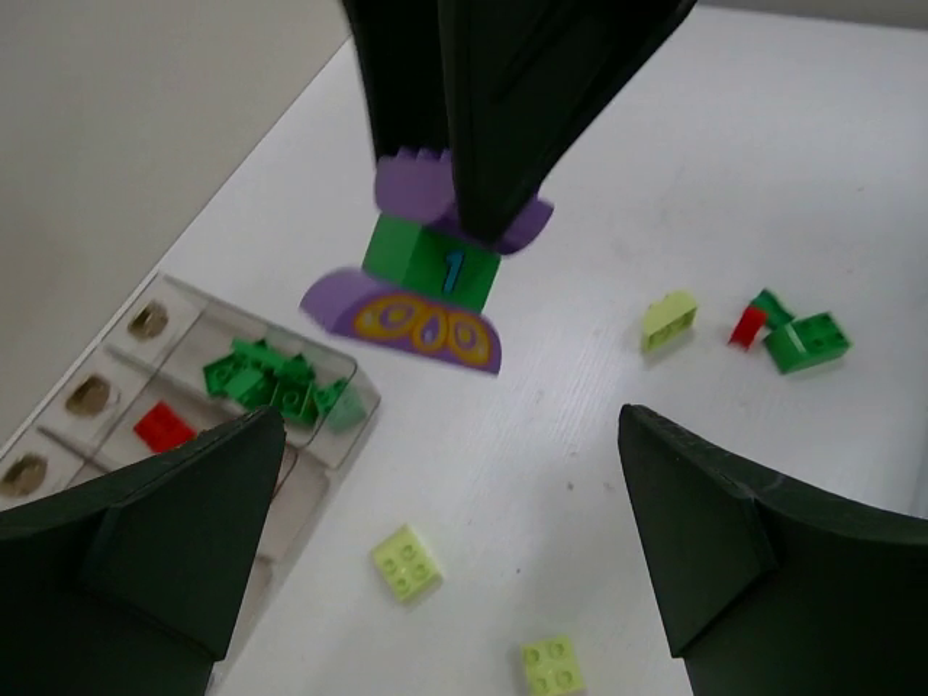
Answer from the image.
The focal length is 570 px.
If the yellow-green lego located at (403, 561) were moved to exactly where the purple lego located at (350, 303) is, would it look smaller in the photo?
no
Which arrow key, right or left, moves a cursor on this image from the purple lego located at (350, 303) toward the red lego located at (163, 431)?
left
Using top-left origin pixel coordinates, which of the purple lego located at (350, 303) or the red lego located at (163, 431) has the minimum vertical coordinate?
the purple lego
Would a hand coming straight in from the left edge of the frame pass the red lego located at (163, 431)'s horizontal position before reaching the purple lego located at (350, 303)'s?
yes
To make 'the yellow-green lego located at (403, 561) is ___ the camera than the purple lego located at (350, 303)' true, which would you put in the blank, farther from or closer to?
farther from
